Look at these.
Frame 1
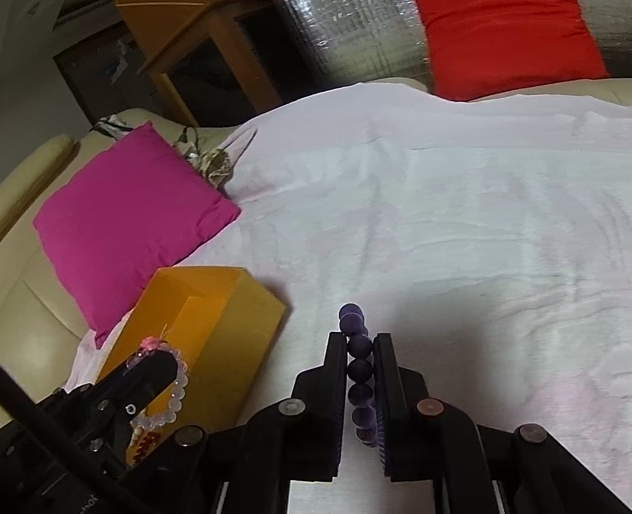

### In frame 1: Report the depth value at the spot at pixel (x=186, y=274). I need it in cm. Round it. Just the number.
37

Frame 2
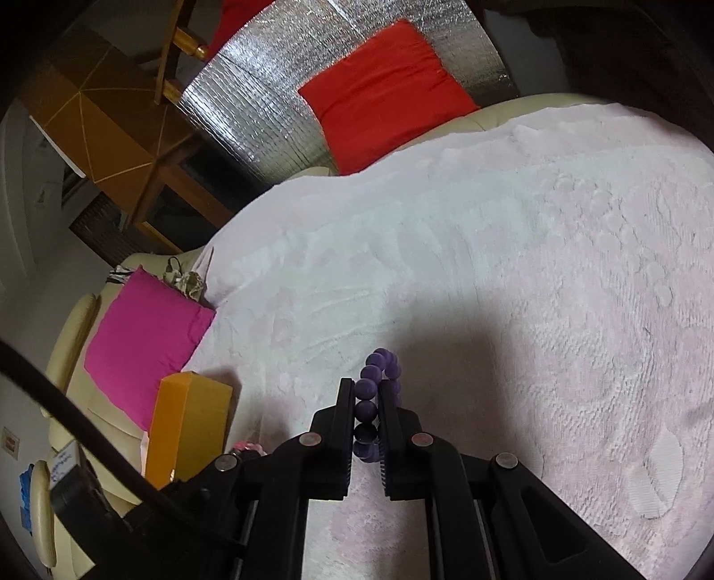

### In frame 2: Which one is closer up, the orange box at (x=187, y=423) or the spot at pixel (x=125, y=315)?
orange box at (x=187, y=423)

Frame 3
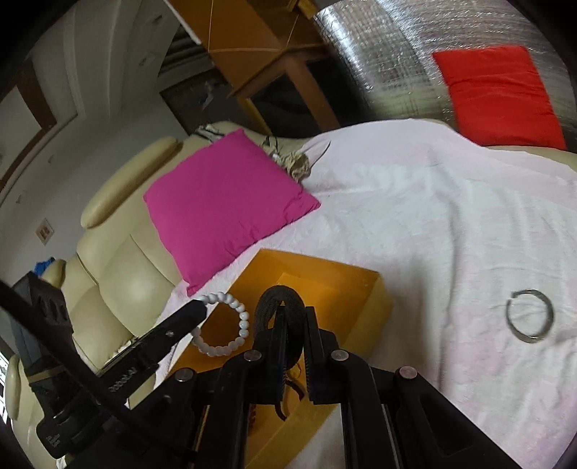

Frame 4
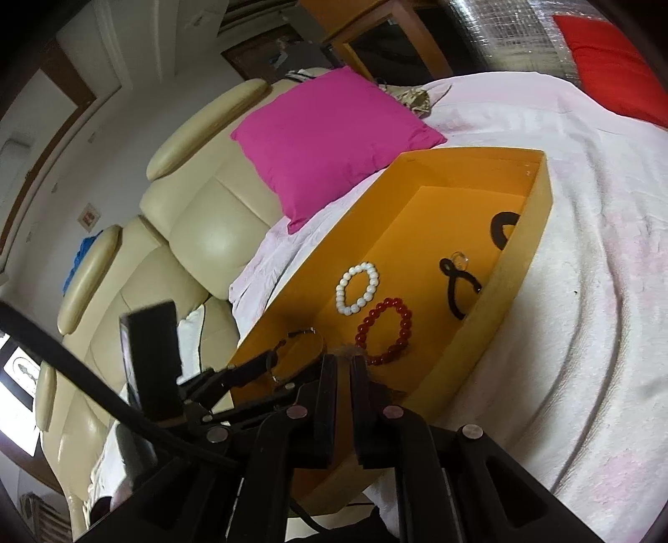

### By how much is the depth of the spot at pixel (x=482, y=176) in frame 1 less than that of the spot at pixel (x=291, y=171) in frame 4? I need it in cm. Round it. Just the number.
15

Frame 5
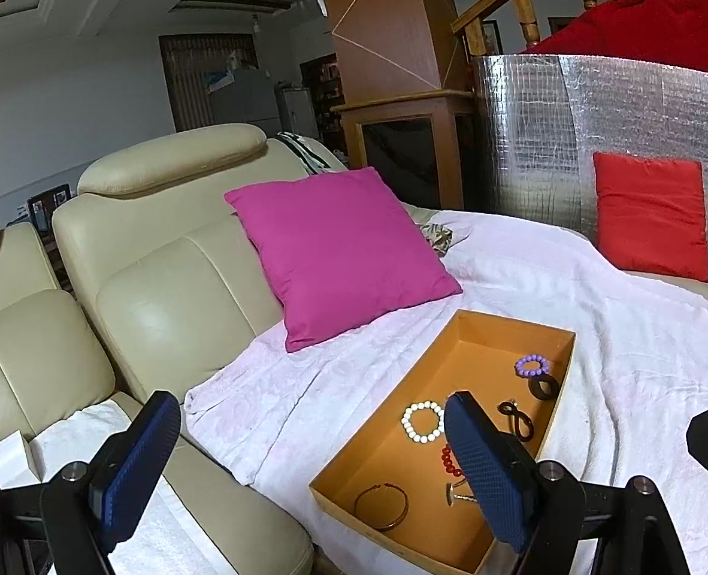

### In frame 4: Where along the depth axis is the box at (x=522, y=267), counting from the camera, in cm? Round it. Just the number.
16

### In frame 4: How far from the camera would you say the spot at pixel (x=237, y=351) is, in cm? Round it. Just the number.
28

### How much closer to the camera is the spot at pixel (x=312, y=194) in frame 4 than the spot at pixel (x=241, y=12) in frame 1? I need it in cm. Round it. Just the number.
30

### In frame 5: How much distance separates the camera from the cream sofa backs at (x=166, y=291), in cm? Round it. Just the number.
63

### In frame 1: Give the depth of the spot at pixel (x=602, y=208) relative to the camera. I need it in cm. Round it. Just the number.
21

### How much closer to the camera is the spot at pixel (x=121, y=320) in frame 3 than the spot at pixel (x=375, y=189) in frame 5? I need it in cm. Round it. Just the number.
30

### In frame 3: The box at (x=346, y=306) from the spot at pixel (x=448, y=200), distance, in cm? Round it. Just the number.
24

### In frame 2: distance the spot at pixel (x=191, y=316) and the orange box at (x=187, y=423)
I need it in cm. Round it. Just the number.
41

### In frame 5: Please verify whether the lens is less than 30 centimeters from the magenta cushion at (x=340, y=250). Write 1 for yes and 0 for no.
0

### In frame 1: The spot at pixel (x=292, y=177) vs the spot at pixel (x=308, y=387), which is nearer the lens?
spot at pixel (x=308, y=387)

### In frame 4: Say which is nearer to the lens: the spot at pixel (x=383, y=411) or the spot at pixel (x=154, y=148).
spot at pixel (x=383, y=411)

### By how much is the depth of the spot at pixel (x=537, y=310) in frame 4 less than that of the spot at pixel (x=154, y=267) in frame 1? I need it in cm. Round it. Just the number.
40

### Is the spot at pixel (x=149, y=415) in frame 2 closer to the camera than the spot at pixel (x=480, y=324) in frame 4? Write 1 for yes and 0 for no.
0

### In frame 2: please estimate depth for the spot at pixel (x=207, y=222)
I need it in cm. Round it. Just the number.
89

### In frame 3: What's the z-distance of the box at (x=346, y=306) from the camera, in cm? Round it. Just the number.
25

